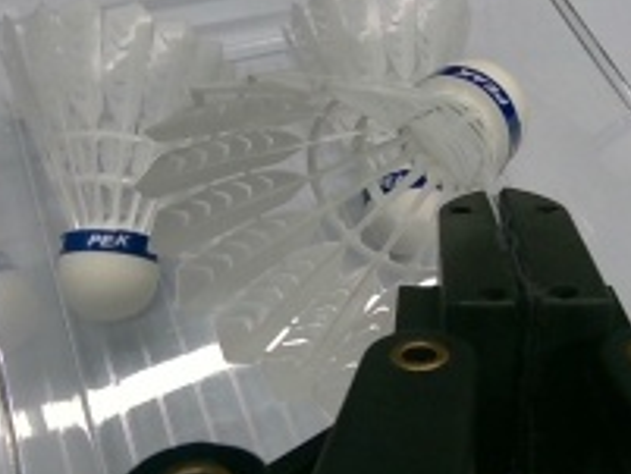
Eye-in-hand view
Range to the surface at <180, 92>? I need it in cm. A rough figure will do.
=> around 20 centimetres
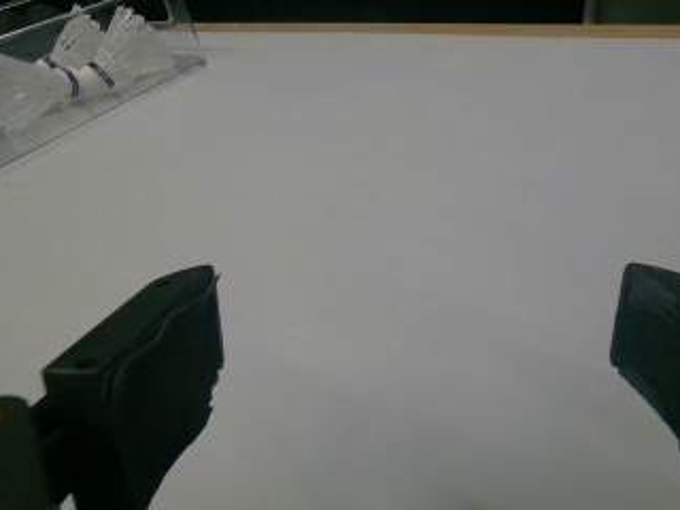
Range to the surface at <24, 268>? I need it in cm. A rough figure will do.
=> around 26 centimetres
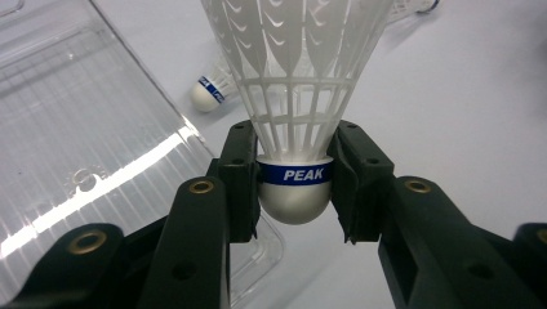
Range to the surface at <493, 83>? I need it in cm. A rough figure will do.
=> around 30 centimetres
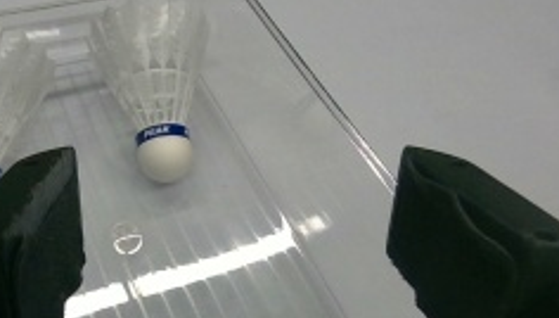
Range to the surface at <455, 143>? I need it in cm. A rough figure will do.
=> around 32 centimetres
